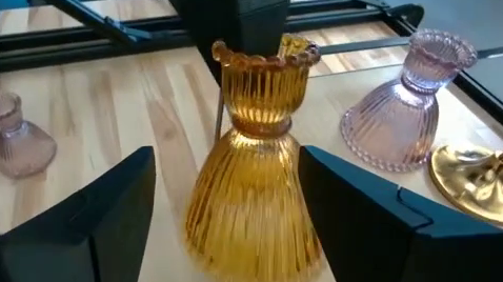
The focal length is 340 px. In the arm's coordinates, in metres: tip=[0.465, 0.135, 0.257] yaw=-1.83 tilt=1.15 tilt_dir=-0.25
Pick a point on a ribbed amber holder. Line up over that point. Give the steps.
Ribbed amber holder: pixel (252, 241)
Where the gripper would land: (232, 205)
Gap right in the image ≈ 0.007 m
Gap up in the image ≈ -0.011 m
Image right, in the arm's axes = (cos(yaw), sin(yaw)) = (cos(-1.83), sin(-1.83)) = (-0.256, -0.967)
Image up, in the arm's axes = (-sin(yaw), cos(yaw)) = (0.967, -0.256)
Move = gap right · image right + gap up · image up = 0.007 · (-0.256, -0.967) + (-0.011) · (0.967, -0.256) = (-0.012, -0.004) m
New position = tip + move = (0.465, 0.135) + (-0.012, -0.004) = (0.453, 0.131) m
Length of the move = √((-0.012)² + (-0.004)²) = 0.013 m
Lined up before moving (within 0.02 m)? 0.013 < 0.02, so yes
